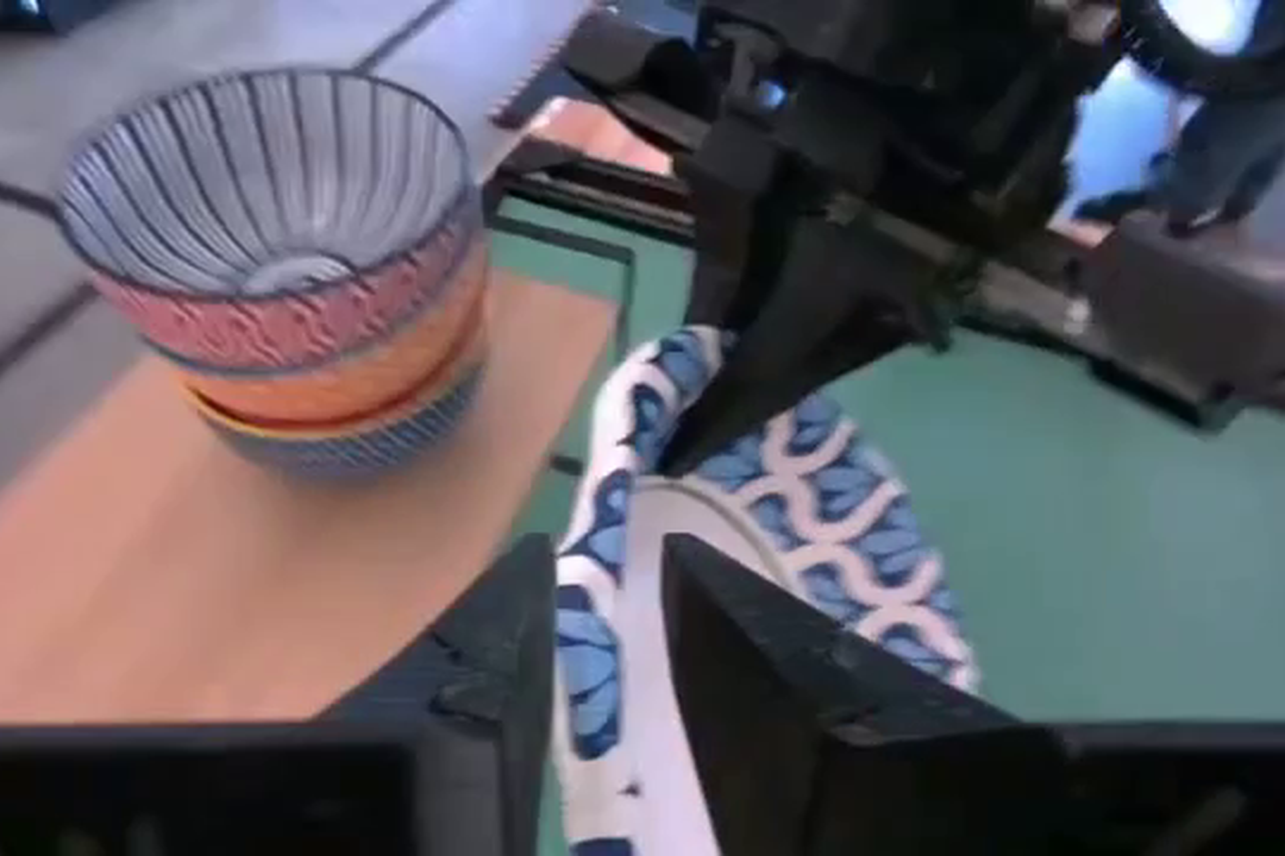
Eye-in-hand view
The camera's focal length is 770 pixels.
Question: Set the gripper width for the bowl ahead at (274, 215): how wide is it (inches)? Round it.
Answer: Around 5 in, I'd say.

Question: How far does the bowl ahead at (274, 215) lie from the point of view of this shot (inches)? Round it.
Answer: 11 in or so.

